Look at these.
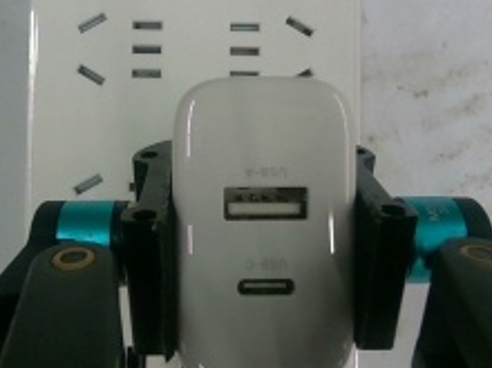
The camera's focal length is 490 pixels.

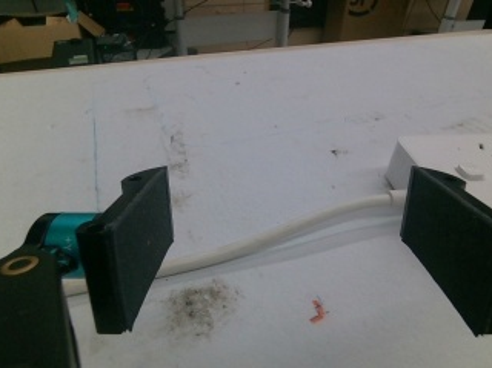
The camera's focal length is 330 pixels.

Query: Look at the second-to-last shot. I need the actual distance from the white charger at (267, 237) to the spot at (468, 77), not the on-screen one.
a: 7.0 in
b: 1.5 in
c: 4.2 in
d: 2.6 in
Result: c: 4.2 in
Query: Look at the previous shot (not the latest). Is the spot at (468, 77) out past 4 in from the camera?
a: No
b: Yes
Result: b: Yes
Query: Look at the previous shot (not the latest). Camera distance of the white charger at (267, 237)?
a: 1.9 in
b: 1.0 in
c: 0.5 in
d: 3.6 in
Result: d: 3.6 in
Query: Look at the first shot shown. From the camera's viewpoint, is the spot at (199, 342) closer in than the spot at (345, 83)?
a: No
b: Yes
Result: b: Yes
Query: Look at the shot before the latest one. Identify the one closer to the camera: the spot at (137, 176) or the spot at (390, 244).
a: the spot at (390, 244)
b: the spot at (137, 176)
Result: a: the spot at (390, 244)
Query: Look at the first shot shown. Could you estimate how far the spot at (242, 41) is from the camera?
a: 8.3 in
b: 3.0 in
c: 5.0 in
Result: c: 5.0 in
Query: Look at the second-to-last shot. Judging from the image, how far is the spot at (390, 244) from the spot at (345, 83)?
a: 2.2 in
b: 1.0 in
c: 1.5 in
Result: a: 2.2 in
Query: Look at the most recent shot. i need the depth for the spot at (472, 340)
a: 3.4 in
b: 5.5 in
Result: b: 5.5 in
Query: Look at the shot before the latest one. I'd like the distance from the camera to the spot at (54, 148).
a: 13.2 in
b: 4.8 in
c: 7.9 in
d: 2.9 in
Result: b: 4.8 in
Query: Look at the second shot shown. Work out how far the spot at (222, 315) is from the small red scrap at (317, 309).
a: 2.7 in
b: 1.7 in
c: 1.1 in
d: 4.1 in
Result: b: 1.7 in
